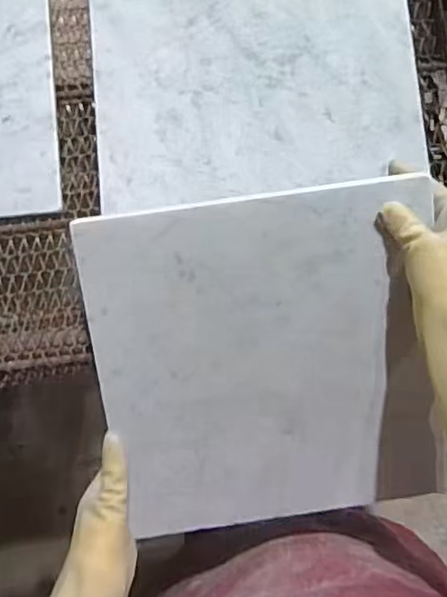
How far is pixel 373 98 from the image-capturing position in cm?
56.2

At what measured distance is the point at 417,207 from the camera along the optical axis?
1.666 ft

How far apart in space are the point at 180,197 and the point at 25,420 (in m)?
0.820

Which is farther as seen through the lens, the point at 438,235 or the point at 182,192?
the point at 182,192

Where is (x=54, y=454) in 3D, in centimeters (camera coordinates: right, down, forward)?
(-32.9, 30.0, 122.9)

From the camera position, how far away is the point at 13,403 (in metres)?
1.217

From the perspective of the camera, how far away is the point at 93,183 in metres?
0.573

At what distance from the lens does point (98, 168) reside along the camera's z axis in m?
0.561

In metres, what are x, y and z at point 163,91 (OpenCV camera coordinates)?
(-0.056, -0.193, 0.562)

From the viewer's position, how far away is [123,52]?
0.566 m

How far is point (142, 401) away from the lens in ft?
1.797

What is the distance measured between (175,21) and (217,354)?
314mm

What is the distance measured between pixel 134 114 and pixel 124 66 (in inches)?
1.91

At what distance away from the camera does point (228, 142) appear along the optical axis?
56.0 centimetres

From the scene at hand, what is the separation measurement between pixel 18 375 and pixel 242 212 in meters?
0.259

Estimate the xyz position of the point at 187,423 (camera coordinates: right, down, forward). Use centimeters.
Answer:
(-3.2, 11.0, 55.9)

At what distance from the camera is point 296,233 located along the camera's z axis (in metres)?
0.511

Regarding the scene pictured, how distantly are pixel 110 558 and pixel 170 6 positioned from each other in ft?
1.614

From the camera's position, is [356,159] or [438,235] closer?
[438,235]

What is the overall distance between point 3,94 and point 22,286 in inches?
7.10
